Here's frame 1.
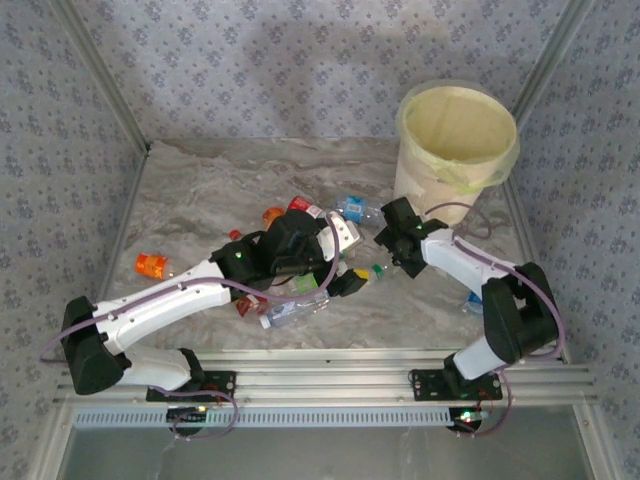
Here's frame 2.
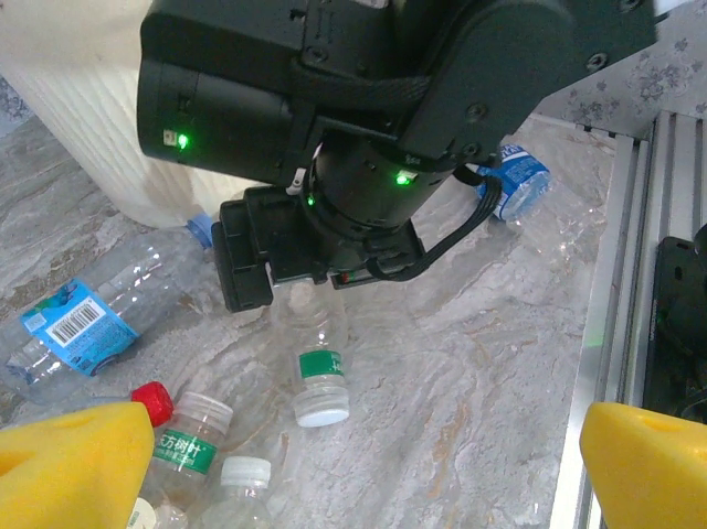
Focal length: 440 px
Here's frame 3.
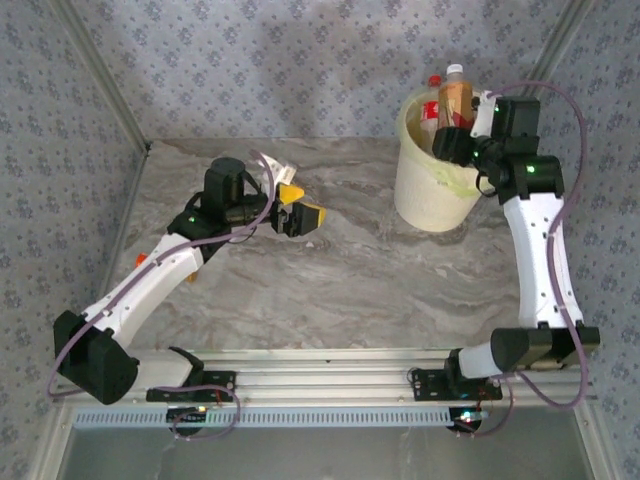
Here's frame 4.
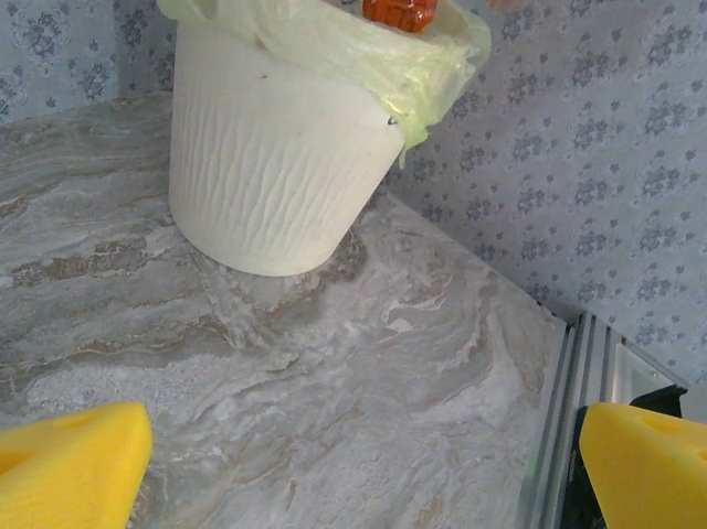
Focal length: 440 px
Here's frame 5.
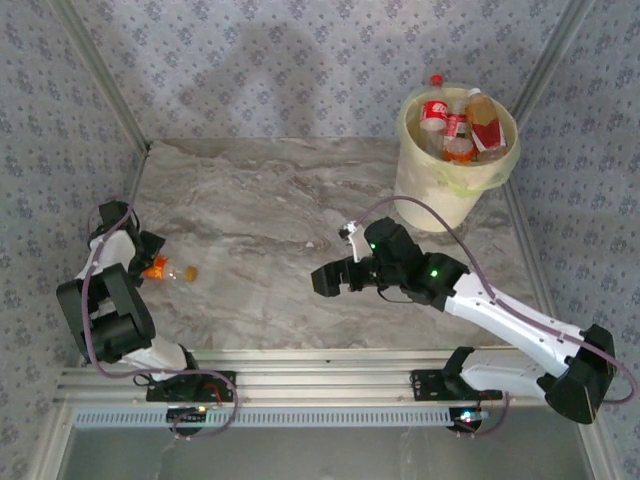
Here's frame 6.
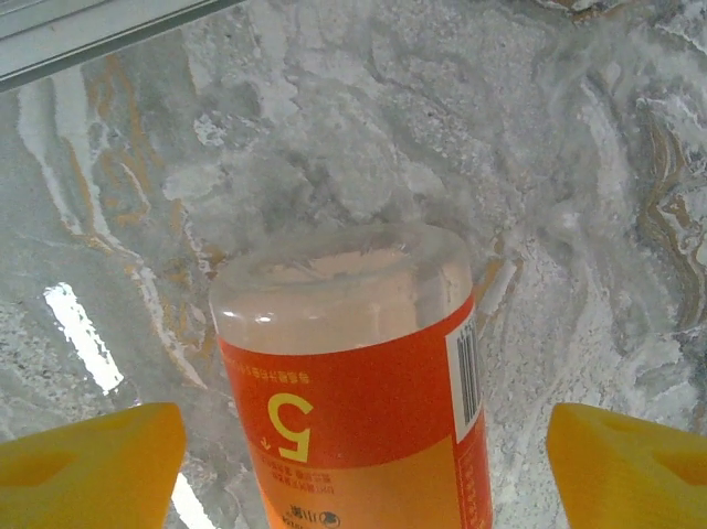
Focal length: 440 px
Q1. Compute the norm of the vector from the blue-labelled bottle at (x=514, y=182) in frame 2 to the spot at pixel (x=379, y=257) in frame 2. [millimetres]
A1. Around 208 millimetres, point to point.

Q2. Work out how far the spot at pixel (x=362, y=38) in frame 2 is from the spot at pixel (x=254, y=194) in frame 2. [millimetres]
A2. Estimated: 124 millimetres.

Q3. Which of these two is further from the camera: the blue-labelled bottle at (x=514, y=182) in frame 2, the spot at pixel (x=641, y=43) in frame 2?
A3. The blue-labelled bottle at (x=514, y=182) in frame 2 lies farther out.

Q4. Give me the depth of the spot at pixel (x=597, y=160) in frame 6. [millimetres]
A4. It's roughly 145 millimetres from the lens.

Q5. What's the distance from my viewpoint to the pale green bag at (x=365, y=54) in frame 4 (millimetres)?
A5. Somewhere near 298 millimetres.

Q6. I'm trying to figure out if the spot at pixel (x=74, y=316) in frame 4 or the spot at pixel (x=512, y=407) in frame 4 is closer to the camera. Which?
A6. The spot at pixel (x=74, y=316) in frame 4 sits closer.

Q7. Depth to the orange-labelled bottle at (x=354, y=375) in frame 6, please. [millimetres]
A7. Approximately 74 millimetres.

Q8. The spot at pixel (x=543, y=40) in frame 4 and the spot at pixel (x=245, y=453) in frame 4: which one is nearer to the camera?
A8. The spot at pixel (x=245, y=453) in frame 4 is closer to the camera.

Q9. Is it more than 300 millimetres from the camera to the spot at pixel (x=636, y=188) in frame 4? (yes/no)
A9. yes

